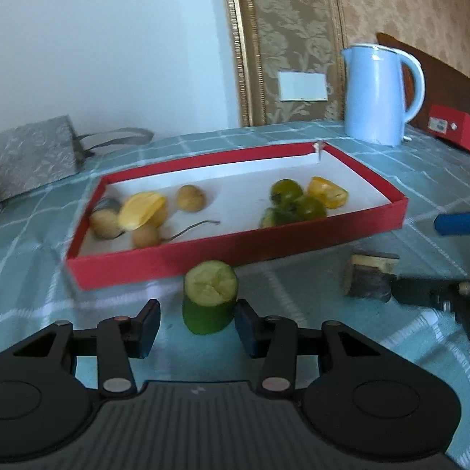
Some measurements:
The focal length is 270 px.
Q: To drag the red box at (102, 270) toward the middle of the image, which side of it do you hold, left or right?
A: Right
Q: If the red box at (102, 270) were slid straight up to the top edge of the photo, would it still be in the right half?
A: No
